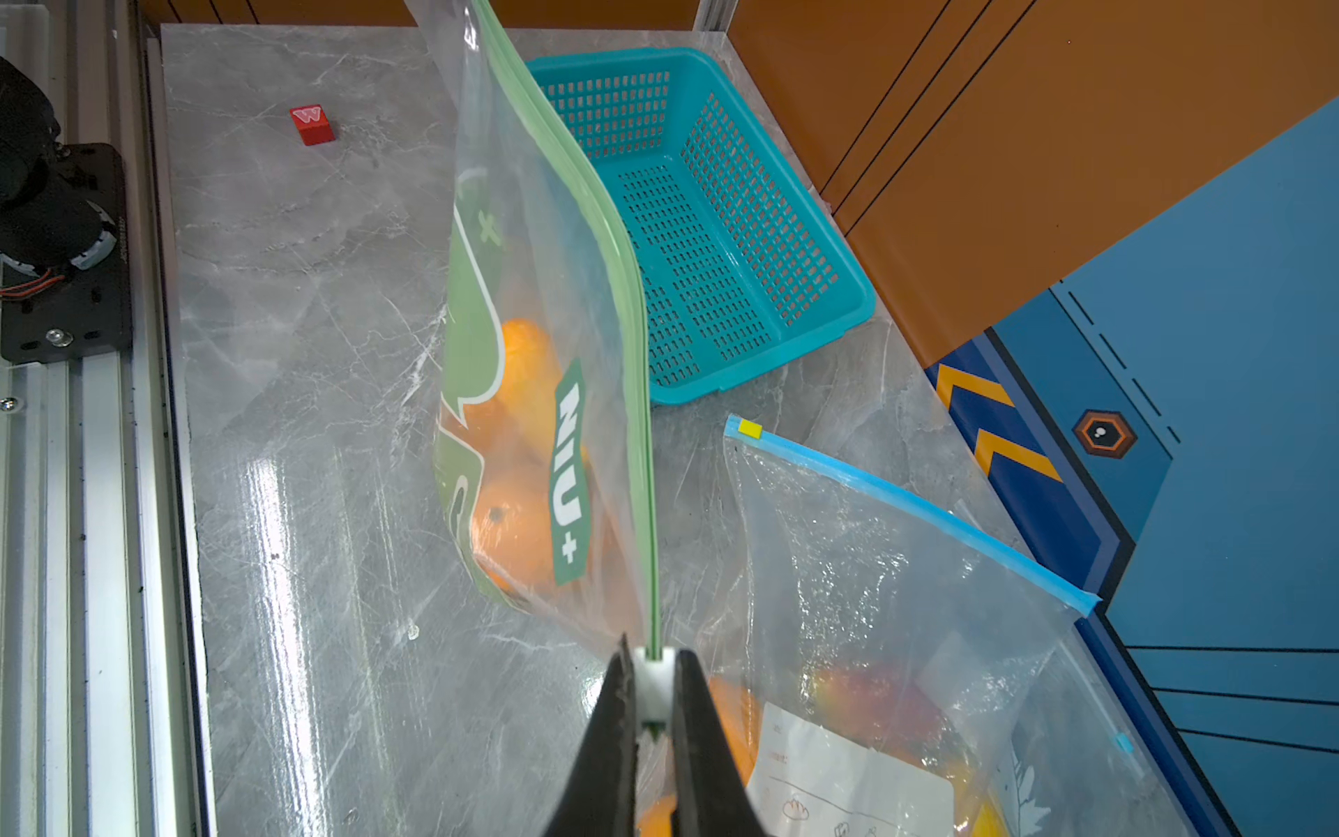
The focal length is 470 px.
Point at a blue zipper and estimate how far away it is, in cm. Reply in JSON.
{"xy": [834, 469], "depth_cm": 29.2}
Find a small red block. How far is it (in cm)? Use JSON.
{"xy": [309, 117], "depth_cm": 46.9}
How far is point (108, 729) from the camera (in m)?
0.290
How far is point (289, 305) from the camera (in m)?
0.413
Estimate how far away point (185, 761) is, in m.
0.294
